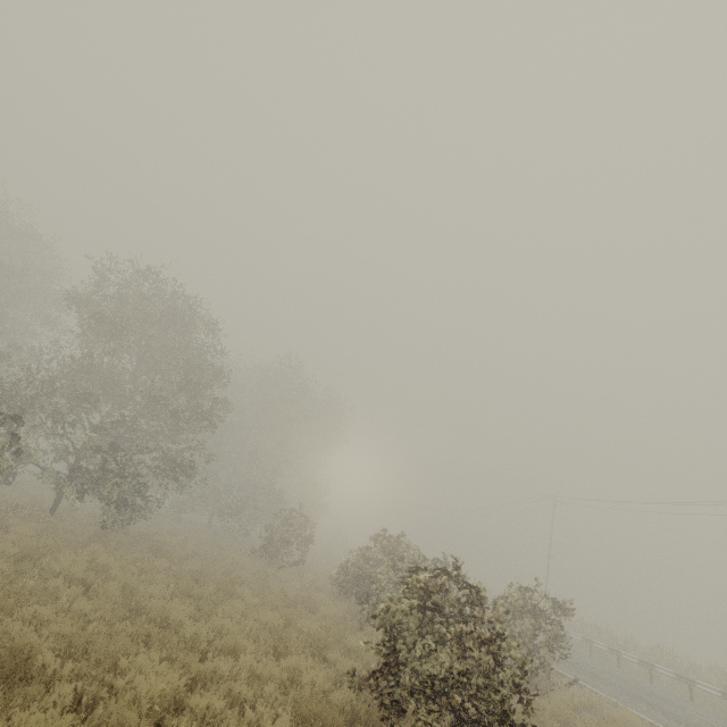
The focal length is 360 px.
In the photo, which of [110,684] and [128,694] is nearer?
[128,694]

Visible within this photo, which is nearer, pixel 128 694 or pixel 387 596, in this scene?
pixel 128 694

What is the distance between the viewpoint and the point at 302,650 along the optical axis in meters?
8.01

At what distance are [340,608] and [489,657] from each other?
11.2 metres

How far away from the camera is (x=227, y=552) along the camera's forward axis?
64.4ft

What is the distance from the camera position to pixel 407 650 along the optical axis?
643cm

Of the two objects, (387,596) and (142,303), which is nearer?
(387,596)

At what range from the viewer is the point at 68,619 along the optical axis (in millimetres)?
6281

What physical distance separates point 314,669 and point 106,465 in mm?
12568

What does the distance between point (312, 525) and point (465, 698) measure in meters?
18.9

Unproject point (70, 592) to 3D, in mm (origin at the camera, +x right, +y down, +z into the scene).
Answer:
(-6230, 4875, 7742)

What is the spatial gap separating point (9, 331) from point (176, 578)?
784 inches

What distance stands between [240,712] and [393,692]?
9.49 ft

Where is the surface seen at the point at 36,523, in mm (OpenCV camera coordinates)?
(-12087, 5907, 13453)

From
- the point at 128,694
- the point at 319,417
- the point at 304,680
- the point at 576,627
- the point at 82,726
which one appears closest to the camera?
the point at 82,726

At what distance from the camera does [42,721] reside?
357 cm

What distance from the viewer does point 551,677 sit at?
37.2ft

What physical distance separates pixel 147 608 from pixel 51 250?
27.8 m

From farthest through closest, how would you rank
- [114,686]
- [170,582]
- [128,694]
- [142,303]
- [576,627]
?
[576,627], [142,303], [170,582], [114,686], [128,694]

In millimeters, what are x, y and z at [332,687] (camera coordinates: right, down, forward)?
(-631, 6549, 7340)

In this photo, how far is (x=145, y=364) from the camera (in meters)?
19.1

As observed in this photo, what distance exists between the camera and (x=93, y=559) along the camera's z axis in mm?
10781

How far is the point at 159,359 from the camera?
59.6 feet
